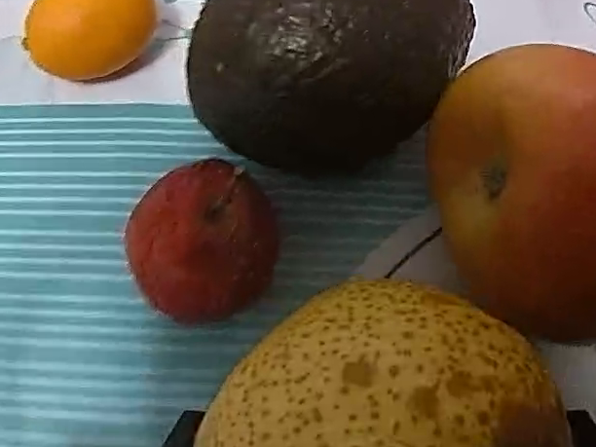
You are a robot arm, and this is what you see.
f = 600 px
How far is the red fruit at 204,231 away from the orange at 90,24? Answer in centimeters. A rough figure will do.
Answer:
7 cm
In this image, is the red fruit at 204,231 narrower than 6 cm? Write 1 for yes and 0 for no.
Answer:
1
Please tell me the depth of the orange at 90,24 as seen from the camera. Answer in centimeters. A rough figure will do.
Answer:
13 cm
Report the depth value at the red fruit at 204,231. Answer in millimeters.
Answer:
115 mm
